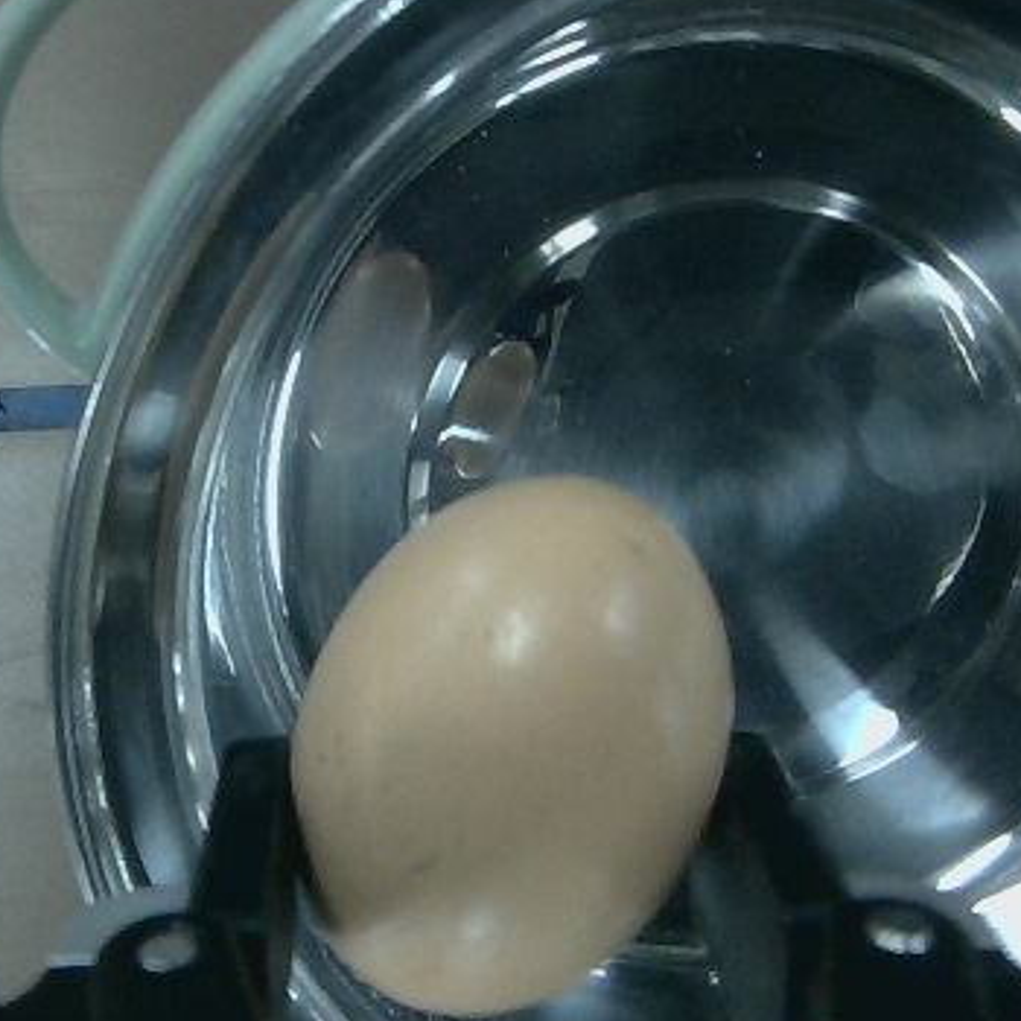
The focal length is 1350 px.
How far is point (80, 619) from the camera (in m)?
0.18
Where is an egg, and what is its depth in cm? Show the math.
Position in the image: (514, 713)
Edge pixels: (309, 678), (708, 811)
Apparent size = √((708 - 309)² + (811 - 678)²) = 421 px
Real size ≈ 4.6 cm
Depth = focal length · real size / apparent size = 1350 · 4.6 / 421 = 14.8 cm
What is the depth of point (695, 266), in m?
0.27
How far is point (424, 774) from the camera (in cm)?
14.1
